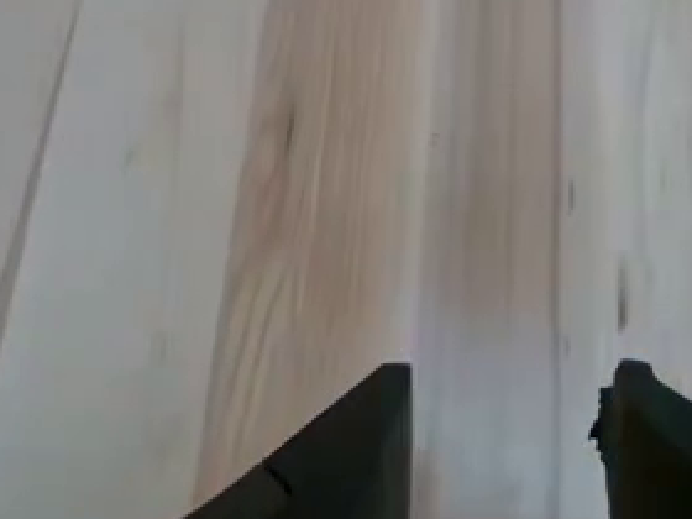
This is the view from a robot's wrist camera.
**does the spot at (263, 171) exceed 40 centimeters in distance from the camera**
No.

